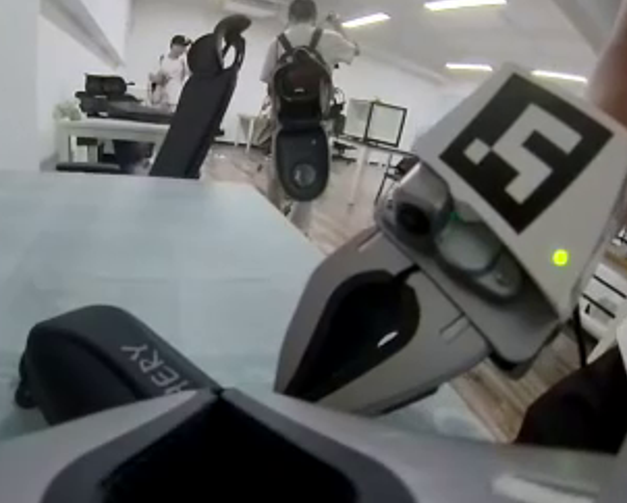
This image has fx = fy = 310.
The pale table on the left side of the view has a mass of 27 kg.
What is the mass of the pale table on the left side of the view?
The mass of the pale table is 27 kg.
Roughly how far is the spot at pixel (x=67, y=252) from the spot seen at (x=96, y=354) in the actual scene, in centimeters? Number only.
20.7
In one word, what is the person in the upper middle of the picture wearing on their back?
Backpack
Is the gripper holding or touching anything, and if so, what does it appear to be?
The gripper appears to be at or against a dark, rounded case-like object with pale lettering, although a firm grasp cannot be confirmed.
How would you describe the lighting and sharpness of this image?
The room is brightly lit by ceiling lights, and the image is somewhat soft and grainy.
I'd like the distance from the camera to the spot seen at (x=17, y=273). (in centimeters) Number only.
19.0
